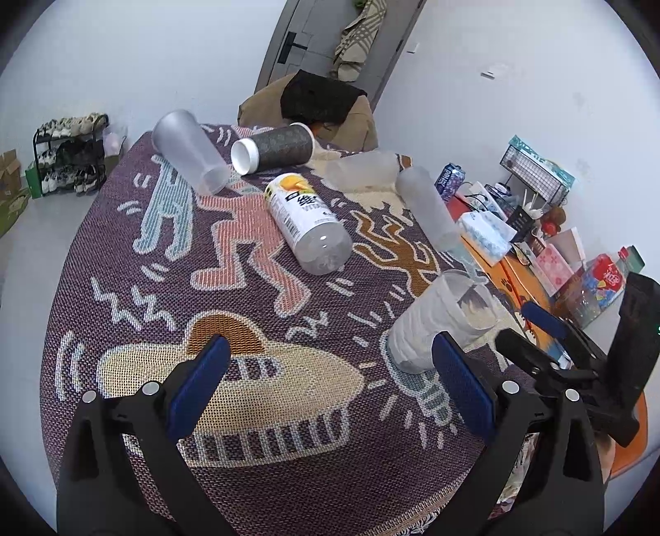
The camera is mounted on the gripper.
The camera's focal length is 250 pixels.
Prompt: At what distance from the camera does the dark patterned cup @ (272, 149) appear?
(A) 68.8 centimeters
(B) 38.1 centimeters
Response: (B) 38.1 centimeters

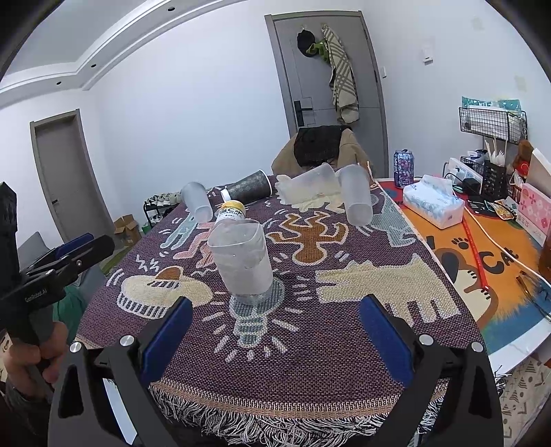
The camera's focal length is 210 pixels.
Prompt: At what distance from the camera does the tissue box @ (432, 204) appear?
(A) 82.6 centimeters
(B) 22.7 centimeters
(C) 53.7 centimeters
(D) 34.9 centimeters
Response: (D) 34.9 centimeters

